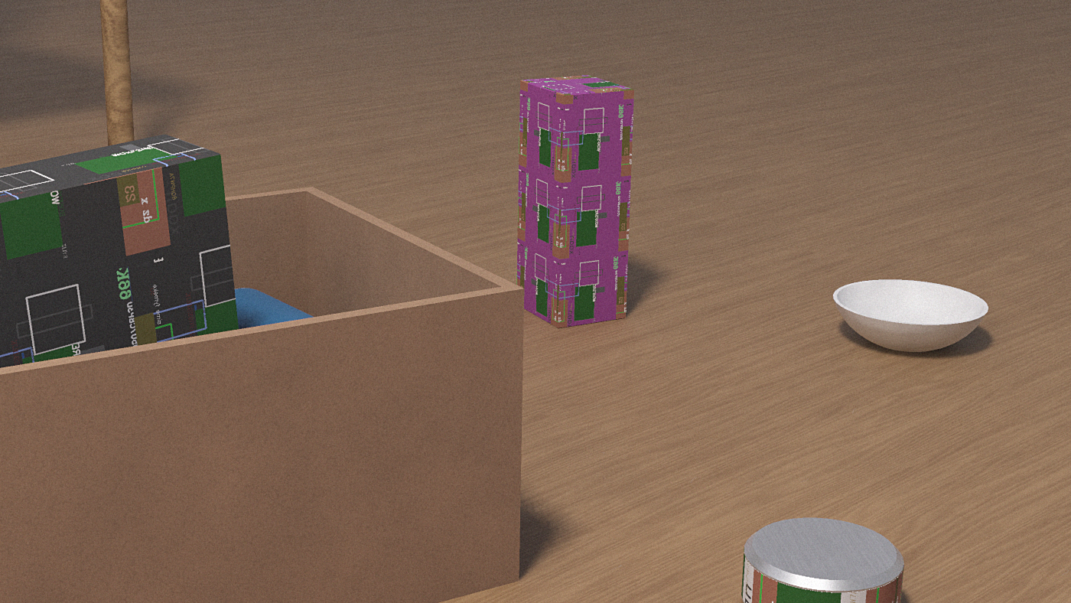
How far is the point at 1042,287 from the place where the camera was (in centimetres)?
151.0

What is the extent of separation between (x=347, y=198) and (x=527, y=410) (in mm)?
642

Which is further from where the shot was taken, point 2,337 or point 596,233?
point 596,233

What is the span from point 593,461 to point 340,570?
27.3cm

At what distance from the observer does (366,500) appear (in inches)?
34.24

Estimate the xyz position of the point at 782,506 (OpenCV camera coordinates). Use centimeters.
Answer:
(15.2, 12.7, 104.1)

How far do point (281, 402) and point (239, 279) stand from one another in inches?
10.44

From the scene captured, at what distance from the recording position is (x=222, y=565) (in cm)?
83.4

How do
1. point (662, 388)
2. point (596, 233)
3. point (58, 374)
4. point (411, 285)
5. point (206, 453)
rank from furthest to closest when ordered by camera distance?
point (596, 233) → point (662, 388) → point (411, 285) → point (206, 453) → point (58, 374)

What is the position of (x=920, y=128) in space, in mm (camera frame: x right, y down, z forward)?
(501, -224, 2194)

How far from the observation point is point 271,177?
1859 mm

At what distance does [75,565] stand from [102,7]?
1105mm

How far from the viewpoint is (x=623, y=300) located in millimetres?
1393

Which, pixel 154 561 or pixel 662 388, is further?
pixel 662 388

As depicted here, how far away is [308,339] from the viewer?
0.826 meters

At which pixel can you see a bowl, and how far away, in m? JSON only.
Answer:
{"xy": [909, 309], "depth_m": 1.394}

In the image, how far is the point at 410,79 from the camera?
8.130 feet

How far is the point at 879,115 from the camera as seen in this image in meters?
2.280
